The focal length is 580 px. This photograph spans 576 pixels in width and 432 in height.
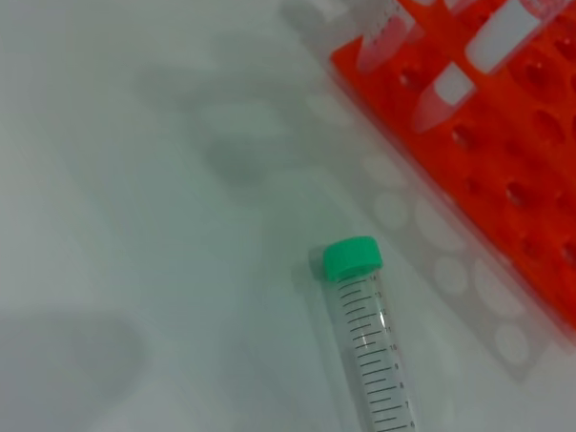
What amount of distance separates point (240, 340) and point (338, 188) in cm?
7.7

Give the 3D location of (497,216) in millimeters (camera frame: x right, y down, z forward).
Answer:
(90, 0, 253)

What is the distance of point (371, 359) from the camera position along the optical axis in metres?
0.20

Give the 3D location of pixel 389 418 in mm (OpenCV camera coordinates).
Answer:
(33, 66, 191)

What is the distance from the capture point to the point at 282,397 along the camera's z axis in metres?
0.19

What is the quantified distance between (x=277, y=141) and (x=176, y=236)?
0.200ft

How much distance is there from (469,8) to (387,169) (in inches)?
2.79

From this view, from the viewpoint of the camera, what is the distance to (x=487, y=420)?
219 millimetres

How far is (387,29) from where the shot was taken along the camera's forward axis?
236 millimetres

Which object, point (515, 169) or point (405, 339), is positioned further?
point (515, 169)

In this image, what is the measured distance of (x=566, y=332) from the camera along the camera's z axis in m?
0.25

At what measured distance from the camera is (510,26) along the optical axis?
0.654 feet

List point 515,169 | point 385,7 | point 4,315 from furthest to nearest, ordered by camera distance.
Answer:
point 515,169 > point 385,7 > point 4,315

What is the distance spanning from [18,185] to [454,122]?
0.18 metres

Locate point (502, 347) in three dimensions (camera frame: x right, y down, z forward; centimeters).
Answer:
(8.6, 5.3, 23.5)

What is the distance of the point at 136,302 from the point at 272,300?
4.7 centimetres

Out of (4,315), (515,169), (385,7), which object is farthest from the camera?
(515,169)

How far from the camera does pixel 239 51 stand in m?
0.25

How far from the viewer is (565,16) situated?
25.4cm

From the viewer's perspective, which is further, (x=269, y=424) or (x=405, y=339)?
(x=405, y=339)

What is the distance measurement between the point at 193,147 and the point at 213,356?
79 mm

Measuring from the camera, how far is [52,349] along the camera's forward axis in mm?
175

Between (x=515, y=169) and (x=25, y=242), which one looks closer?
(x=25, y=242)
